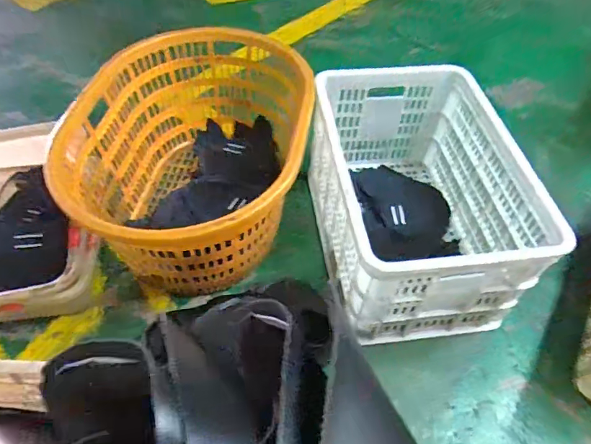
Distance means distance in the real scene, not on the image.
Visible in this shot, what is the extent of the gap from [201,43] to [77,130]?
1.319ft

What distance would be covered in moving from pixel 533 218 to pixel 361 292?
1.133 feet

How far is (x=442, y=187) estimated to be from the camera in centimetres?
112.8

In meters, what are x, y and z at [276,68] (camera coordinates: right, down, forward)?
(-0.048, -0.386, 1.116)

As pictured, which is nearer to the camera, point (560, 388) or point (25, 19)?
point (560, 388)

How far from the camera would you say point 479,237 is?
3.250 feet

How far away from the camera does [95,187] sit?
94.1 cm

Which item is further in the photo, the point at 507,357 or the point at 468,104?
the point at 468,104

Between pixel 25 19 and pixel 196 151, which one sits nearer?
pixel 196 151

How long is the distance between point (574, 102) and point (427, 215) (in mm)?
855

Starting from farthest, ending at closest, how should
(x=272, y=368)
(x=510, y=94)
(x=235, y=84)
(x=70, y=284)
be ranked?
(x=510, y=94), (x=235, y=84), (x=272, y=368), (x=70, y=284)

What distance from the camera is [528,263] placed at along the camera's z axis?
75.3cm

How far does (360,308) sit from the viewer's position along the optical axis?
800 mm

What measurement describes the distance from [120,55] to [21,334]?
0.625 meters

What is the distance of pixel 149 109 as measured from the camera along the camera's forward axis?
1.112m

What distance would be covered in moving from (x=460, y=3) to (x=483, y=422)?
1.531m

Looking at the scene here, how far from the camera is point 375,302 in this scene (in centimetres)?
77.0

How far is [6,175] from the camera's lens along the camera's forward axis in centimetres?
102.2

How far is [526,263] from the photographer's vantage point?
2.474 feet

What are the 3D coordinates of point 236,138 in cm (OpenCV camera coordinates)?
(-16.4, -23.0, 122.1)

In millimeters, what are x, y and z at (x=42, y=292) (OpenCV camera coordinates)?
(-460, 129, 806)

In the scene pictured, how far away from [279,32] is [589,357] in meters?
1.576

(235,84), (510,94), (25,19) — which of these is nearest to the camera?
(235,84)
